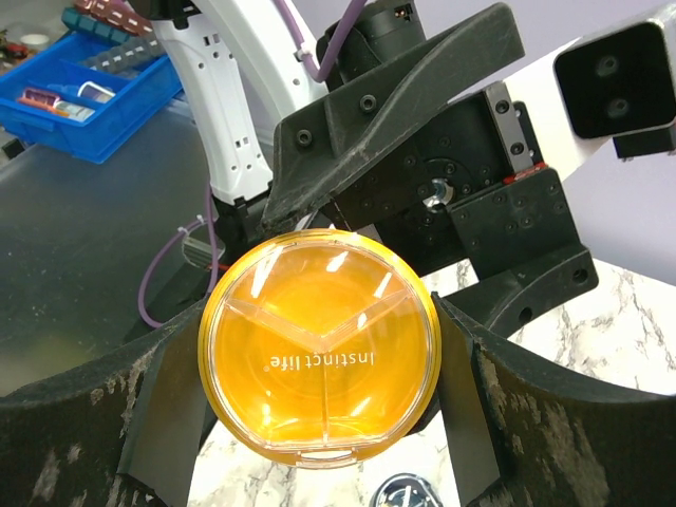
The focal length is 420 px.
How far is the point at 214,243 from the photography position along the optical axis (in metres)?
0.519

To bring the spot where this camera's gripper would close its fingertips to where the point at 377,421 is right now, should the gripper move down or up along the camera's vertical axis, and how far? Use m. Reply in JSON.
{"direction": "down", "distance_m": 0.031}

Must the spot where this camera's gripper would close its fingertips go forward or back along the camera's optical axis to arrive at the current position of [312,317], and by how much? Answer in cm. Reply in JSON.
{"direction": "back", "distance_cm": 2.1}

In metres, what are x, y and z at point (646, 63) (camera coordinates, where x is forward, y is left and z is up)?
(0.157, -0.117, 0.073)

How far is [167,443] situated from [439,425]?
1.504 feet

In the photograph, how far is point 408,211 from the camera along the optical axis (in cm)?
20.5

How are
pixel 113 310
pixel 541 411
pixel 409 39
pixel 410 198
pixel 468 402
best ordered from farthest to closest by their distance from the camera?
pixel 113 310, pixel 409 39, pixel 410 198, pixel 468 402, pixel 541 411

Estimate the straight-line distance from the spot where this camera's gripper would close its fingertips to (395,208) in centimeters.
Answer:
6.8

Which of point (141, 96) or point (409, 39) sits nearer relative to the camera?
point (409, 39)

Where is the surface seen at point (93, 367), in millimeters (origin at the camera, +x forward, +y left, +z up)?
(89, 53, -24)

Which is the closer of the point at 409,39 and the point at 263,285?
the point at 263,285

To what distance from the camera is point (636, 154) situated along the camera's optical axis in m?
0.177

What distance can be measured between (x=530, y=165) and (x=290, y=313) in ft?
0.430

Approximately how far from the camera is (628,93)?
0.166m

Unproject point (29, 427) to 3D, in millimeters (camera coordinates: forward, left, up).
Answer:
(57, 43, -24)

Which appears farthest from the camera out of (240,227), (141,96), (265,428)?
(141,96)

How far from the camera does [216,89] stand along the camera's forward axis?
41.4 cm

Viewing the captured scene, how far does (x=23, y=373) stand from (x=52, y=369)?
0.100 feet

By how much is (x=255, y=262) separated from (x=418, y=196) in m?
0.095

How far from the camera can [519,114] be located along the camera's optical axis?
0.185 metres

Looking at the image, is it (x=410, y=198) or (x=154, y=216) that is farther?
(x=154, y=216)

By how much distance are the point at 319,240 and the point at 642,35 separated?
14.6cm

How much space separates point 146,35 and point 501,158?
829 millimetres

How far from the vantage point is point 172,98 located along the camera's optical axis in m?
0.842

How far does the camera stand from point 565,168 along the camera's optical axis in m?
0.192

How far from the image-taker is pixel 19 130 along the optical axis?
69.3 centimetres

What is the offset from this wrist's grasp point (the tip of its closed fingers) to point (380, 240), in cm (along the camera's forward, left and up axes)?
(6.2, -2.6, 2.8)
